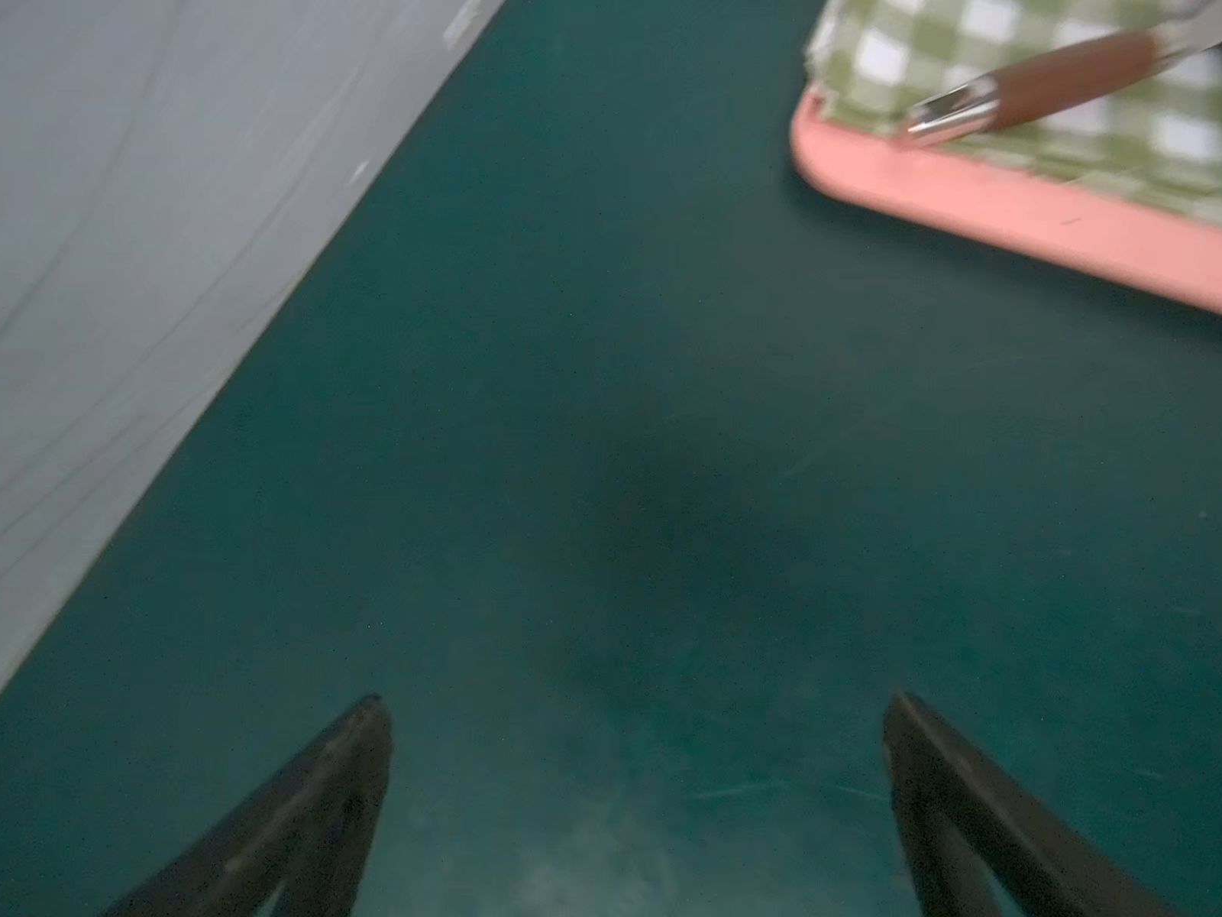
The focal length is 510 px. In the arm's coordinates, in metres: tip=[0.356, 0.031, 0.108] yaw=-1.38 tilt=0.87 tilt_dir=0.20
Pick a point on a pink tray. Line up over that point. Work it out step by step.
Pink tray: at (839, 154)
Where the gripper would land: (643, 707)
Error right in the image ≈ 0.100 m
Error up in the image ≈ 0.233 m
Image right, in the arm's axes = (cos(yaw), sin(yaw)) = (cos(-1.38), sin(-1.38)) = (0.190, -0.982)
Image up, in the arm's axes = (-sin(yaw), cos(yaw)) = (0.982, 0.190)
Move = error right × image right + error up × image up = 0.100 × (0.190, -0.982) + 0.233 × (0.982, 0.190) = (0.248, -0.054) m
New position = tip + move = (0.356, 0.031) + (0.248, -0.054) = (0.604, -0.023) m
Distance to move = √(0.248² + (-0.054)²) = 0.254 m
Lined up already (within 0.02 m)? 0.254 ≥ 0.02, so no
